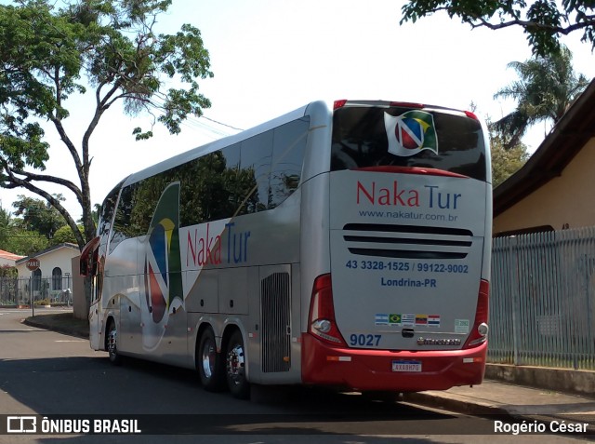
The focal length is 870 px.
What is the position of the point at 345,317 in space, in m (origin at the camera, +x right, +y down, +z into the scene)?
(0.60, 1.20, 10.99)

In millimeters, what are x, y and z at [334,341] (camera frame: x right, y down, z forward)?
(459, 1487, 10922)

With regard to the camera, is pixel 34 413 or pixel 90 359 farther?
pixel 90 359

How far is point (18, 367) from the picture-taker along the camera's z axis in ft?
60.2

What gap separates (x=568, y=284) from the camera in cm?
1362

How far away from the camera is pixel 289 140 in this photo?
12.0 meters

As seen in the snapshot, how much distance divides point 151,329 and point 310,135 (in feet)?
24.5

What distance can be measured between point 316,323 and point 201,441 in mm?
2204

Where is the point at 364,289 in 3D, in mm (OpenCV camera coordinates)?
(852, 858, 11055)

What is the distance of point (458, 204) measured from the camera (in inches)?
453

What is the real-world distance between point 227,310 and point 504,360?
4.99 meters

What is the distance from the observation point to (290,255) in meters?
11.6

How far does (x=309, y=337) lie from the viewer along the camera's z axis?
11016mm

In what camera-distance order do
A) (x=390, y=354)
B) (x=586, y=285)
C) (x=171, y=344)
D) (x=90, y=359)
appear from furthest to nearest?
(x=90, y=359) > (x=171, y=344) > (x=586, y=285) > (x=390, y=354)

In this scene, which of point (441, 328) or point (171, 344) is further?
point (171, 344)

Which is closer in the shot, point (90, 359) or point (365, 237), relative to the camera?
point (365, 237)

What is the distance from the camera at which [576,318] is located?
13.4 metres

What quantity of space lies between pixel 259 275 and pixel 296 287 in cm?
124

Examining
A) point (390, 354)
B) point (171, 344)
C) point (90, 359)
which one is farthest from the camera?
point (90, 359)

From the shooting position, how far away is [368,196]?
11.0m

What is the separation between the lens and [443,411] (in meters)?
12.4

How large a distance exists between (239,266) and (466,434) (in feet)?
14.9

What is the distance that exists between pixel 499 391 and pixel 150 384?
6.18m
